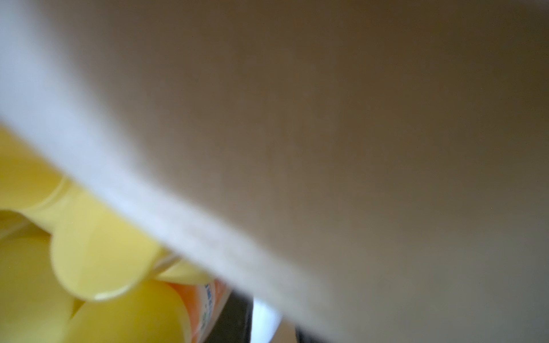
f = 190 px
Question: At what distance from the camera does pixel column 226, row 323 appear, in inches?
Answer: It's about 2.5 inches away.

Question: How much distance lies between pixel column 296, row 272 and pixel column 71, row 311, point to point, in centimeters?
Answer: I get 9.7 centimeters.

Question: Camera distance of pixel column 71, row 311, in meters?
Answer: About 0.081 meters from the camera.

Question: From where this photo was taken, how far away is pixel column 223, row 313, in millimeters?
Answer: Around 66 millimeters.

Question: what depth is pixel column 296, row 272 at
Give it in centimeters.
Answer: About 8.8 centimeters.

